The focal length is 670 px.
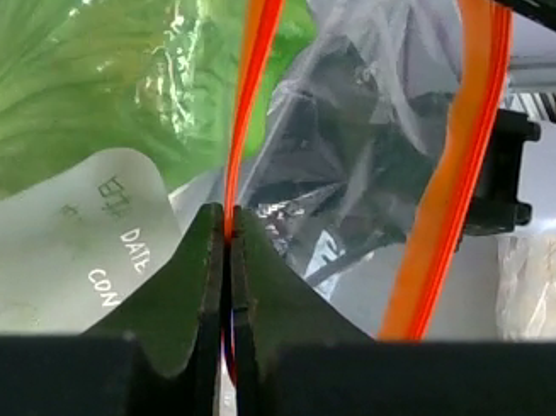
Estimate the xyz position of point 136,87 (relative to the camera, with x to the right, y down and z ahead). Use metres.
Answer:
(-0.039, -0.033, 0.180)

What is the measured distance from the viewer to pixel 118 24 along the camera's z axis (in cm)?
17.8

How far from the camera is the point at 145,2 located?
7.09 inches

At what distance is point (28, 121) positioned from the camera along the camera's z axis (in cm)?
18.0

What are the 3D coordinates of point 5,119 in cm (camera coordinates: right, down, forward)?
(-7.7, -2.5, 18.1)

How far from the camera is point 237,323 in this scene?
0.09 meters

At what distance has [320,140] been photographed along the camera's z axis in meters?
0.45

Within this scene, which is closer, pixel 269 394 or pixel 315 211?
pixel 269 394

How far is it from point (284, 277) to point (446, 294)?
0.59m

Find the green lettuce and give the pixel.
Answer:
[2,29]

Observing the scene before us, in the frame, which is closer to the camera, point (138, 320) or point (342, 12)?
point (138, 320)

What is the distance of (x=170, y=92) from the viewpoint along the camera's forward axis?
182 mm

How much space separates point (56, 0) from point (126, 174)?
0.170 feet

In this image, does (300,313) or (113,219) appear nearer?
(300,313)

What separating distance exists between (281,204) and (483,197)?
0.429 feet

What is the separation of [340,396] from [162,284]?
0.219 ft

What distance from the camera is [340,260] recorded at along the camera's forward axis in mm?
458

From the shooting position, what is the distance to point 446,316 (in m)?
0.67
